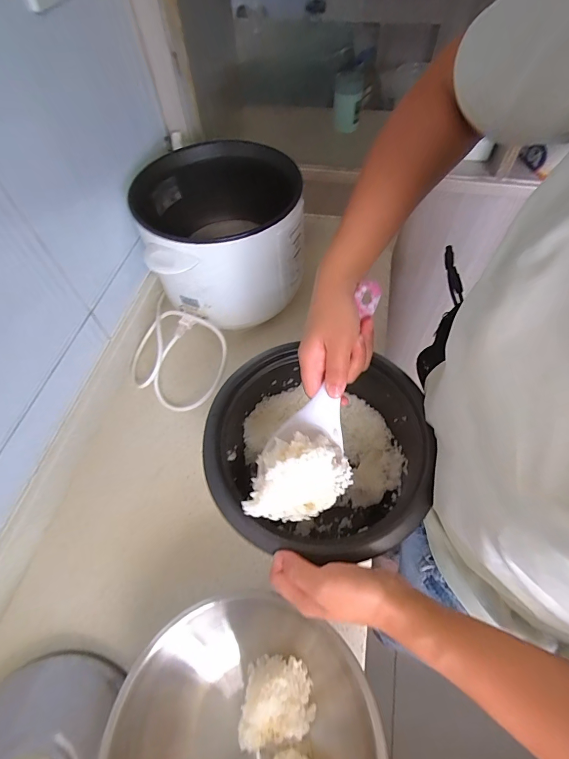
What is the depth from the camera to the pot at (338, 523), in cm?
41.8
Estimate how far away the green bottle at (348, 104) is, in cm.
64.1
